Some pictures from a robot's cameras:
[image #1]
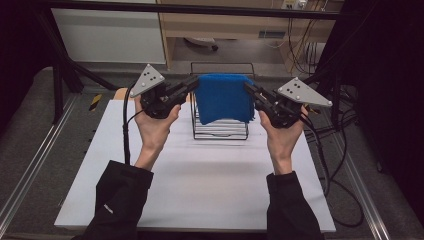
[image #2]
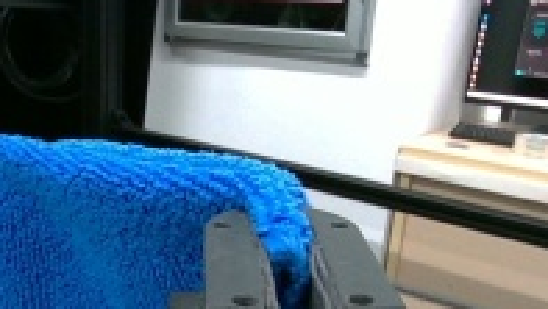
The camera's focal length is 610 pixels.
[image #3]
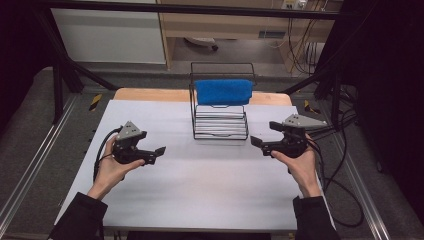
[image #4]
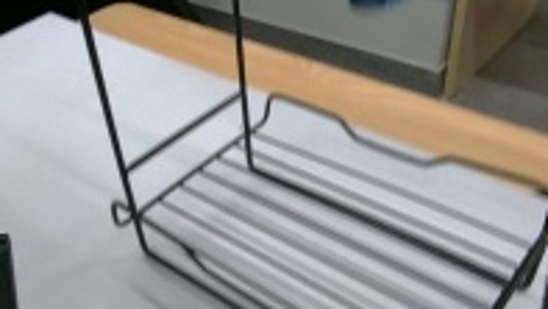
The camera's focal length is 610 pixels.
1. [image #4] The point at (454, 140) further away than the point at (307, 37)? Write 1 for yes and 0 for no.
0
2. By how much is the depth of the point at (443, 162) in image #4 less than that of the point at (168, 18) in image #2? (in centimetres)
134 centimeters.
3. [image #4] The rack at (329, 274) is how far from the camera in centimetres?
35 centimeters.
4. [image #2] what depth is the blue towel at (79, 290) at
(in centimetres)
17 centimeters.
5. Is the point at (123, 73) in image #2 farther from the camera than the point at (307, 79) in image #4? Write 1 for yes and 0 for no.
1
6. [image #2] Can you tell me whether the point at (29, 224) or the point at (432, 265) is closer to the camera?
The point at (29, 224).
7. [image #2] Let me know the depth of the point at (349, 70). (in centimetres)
151 centimeters.
